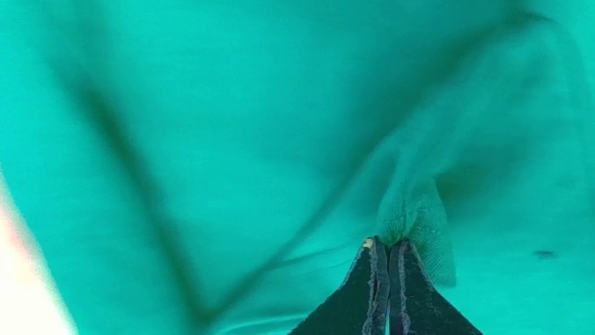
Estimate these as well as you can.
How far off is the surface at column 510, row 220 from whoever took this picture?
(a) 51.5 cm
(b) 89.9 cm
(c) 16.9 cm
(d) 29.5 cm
(c) 16.9 cm

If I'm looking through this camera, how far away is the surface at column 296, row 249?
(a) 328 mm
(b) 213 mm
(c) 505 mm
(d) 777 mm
(b) 213 mm

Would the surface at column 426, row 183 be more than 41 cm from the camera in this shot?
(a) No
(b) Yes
(a) No

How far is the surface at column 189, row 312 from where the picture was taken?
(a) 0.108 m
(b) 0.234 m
(b) 0.234 m

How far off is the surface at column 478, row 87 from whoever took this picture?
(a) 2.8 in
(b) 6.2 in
(b) 6.2 in

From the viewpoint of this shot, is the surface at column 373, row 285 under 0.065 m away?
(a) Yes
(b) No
(b) No

